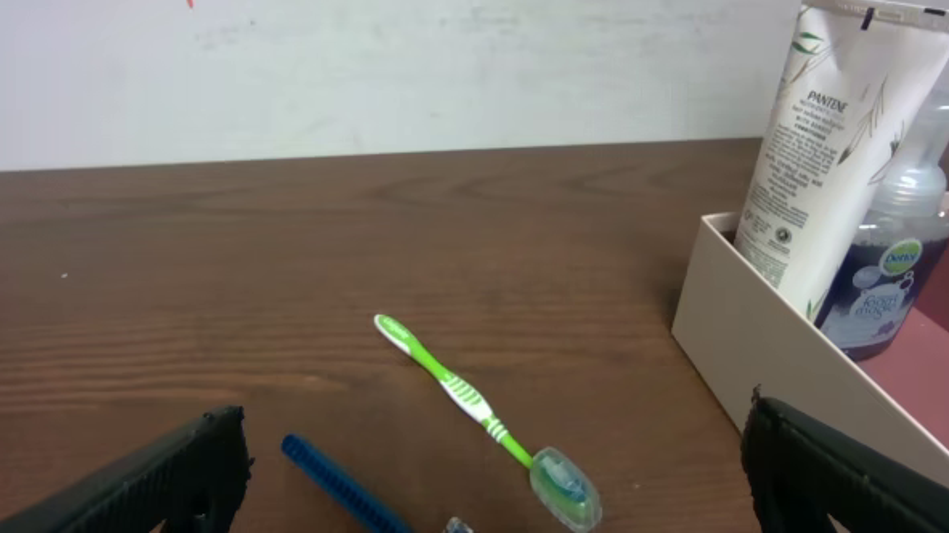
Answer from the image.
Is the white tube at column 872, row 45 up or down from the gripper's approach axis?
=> up
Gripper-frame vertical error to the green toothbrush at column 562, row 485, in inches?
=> down 5.1 in
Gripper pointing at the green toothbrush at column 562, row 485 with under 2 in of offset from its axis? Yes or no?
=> no
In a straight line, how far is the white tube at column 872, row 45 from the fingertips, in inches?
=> 8.8 in
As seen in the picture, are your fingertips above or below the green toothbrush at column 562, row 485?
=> above
